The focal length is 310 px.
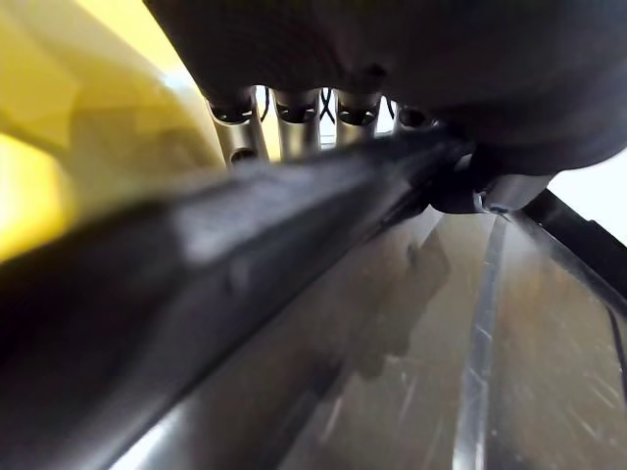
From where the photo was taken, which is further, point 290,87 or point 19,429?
point 290,87

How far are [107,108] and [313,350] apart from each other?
0.149 metres

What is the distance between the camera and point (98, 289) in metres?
0.043

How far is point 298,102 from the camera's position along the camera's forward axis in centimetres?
10.8

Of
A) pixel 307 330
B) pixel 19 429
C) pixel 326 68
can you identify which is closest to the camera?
pixel 19 429

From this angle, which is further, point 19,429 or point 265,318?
point 265,318

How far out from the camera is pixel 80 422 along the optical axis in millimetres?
39

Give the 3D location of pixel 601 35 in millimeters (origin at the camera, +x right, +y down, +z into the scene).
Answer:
(36, -28, 39)

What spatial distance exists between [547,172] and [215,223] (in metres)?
0.076

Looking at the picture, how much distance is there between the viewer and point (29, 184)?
92 mm

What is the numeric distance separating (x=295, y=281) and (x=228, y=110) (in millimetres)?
56

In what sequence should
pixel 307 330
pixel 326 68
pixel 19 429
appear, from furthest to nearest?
pixel 307 330 > pixel 326 68 > pixel 19 429

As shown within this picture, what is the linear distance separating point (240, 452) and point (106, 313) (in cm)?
3.8

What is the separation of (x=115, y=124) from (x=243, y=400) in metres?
0.146

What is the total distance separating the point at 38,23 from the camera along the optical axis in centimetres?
11.8

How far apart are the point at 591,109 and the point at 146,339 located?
8.0cm

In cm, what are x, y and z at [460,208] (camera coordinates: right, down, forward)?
(4.8, -1.5, 10.6)

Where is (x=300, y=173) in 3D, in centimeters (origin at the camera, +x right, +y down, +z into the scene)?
(-0.4, -1.7, 6.5)

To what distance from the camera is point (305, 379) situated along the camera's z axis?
0.257ft

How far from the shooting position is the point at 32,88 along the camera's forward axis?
0.106m

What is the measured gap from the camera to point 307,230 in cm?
6.4

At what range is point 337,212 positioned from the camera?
69 millimetres
